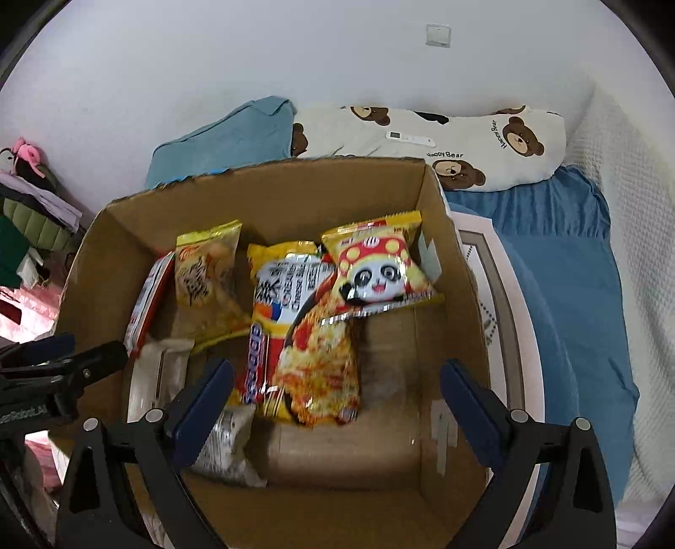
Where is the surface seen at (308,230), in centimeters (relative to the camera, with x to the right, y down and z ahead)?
(-2.6, -5.4, 24.5)

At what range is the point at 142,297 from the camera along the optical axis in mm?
238

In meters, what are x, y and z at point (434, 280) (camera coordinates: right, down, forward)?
(0.073, -0.004, 0.183)

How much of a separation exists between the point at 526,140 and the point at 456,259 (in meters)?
0.856

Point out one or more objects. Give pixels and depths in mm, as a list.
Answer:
- yellow-and-red Korean cheese noodle pack (295, 334): 193 mm
- yellow panda snack bag (376, 266): 173 mm
- bear-print pillow (464, 135): 684 mm

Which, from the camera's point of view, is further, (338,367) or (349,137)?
(349,137)

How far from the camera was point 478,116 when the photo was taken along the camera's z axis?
739mm

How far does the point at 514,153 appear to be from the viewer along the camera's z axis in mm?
613

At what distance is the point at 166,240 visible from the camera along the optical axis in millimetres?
251

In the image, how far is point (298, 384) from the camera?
0.589ft

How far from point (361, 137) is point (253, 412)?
834 millimetres

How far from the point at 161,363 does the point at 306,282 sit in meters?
0.156

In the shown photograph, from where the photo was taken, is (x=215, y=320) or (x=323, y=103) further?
(x=323, y=103)

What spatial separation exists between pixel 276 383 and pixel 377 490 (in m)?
0.126

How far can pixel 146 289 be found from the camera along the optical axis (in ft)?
0.798

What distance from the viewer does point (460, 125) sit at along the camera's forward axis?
2.277 feet

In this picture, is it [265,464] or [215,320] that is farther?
[215,320]

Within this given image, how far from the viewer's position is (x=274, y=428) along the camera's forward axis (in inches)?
7.65
